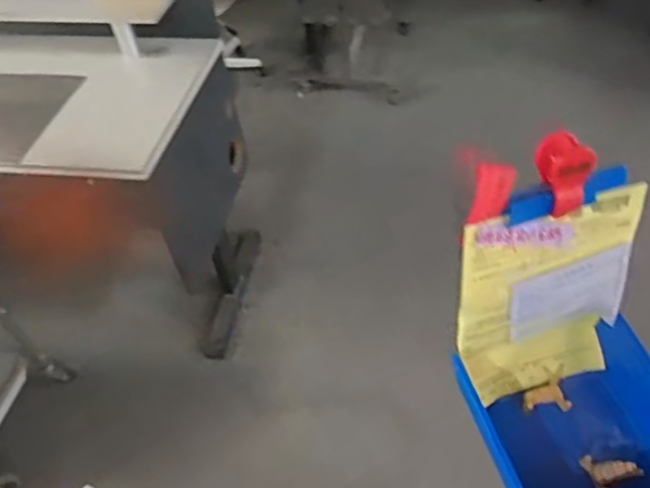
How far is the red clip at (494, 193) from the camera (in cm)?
39.2
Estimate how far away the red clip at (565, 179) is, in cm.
40.0
